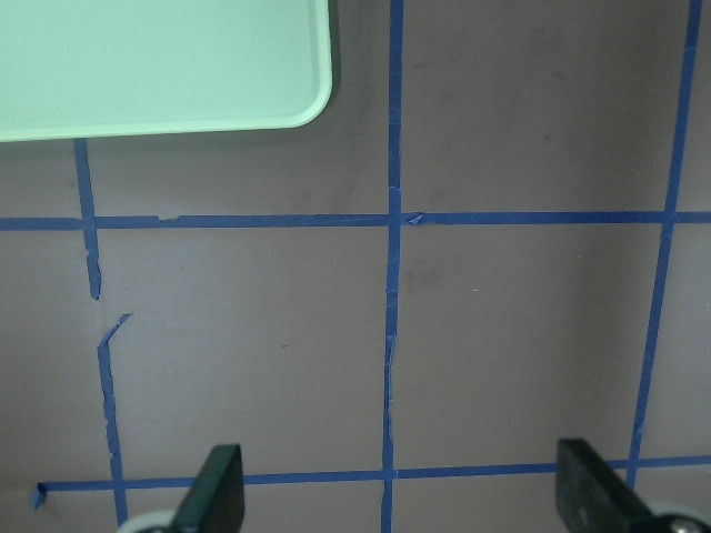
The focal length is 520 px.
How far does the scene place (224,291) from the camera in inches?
16.79

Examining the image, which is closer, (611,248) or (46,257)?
(46,257)

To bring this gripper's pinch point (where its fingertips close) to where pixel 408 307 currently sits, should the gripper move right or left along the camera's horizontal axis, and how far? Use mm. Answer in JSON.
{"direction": "right", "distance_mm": 32}

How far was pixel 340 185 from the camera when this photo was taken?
1.355 feet

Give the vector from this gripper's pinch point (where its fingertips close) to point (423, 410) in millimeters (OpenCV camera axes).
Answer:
(48, 70, 305)

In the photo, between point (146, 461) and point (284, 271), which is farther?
point (146, 461)

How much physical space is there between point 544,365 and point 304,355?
0.215 m

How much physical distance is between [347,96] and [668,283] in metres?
0.322

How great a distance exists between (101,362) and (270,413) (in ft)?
0.487

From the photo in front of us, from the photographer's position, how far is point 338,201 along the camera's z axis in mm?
416

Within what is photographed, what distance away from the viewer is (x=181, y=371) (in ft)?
1.444

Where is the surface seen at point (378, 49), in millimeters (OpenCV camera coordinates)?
(16, -166, 391)

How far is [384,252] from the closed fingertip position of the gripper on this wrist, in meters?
0.277

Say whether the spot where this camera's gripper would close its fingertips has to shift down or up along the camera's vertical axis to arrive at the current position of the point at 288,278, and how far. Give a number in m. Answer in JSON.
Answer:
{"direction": "up", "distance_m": 0.050}

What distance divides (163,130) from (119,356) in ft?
0.632

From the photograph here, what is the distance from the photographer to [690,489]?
506 mm

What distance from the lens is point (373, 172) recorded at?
0.412 metres

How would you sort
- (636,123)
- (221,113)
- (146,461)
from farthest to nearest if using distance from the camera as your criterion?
(146,461)
(636,123)
(221,113)

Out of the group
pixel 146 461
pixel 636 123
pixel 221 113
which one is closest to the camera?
pixel 221 113

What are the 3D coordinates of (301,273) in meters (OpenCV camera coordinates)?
(-0.046, 0.004, 0.428)

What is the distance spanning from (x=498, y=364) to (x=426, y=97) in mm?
238

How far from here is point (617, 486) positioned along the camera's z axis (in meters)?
0.117

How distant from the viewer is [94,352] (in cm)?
43.1

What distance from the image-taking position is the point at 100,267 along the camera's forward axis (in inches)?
16.32

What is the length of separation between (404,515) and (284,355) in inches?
7.81

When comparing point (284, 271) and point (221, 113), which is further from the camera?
point (284, 271)

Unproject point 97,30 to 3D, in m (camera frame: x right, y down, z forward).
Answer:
(-0.188, -0.173, 0.373)
